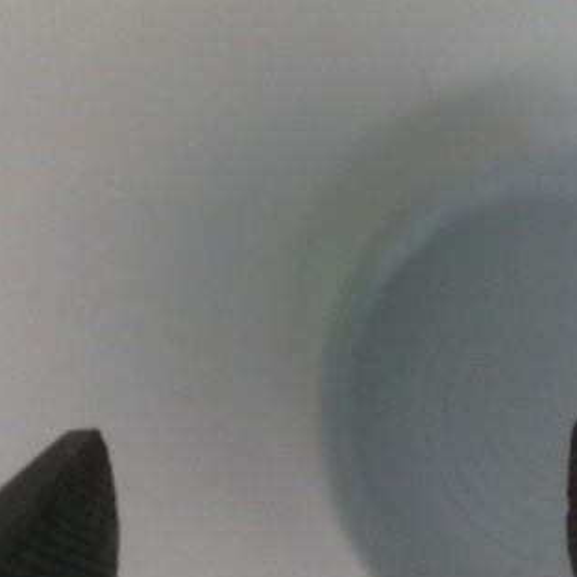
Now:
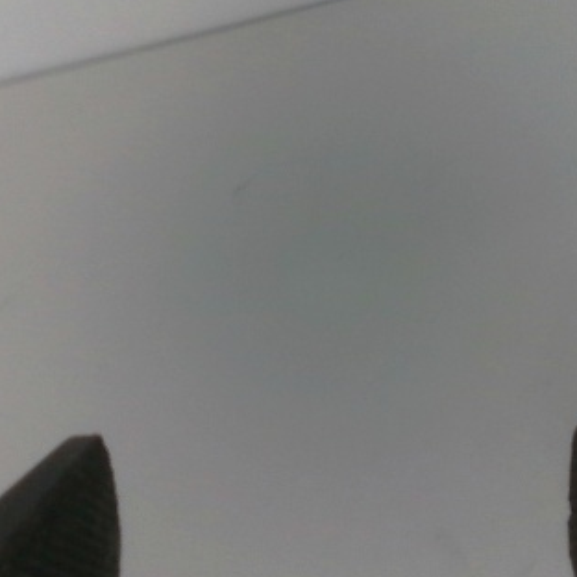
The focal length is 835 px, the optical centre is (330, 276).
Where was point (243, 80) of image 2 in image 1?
out of view
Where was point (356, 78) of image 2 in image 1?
out of view
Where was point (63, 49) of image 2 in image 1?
out of view
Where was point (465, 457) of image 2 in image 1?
hidden
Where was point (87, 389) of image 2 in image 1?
out of view
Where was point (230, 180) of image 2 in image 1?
out of view
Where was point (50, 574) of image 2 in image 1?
on the gripper
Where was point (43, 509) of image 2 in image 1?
on the gripper
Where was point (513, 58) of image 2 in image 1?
out of view
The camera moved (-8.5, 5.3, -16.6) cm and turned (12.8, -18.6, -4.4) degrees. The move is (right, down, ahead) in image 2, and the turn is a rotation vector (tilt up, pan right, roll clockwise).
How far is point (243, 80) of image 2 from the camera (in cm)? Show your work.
In image 1: out of view, so can't triangulate
Depth by eye ≈ 53.3 cm
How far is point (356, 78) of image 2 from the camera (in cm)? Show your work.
In image 1: out of view, so can't triangulate
Depth by eye ≈ 52.8 cm
